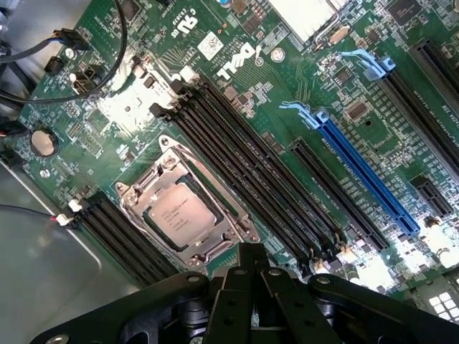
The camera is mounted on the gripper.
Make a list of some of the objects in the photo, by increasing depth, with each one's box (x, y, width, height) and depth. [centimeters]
- green motherboard: [8, 0, 451, 297], 14.4 cm
- black cable: [0, 39, 60, 25], 16.4 cm
- silver CPU processor: [116, 135, 144, 136], 20.6 cm
- black cable: [7, 62, 30, 32], 23.0 cm

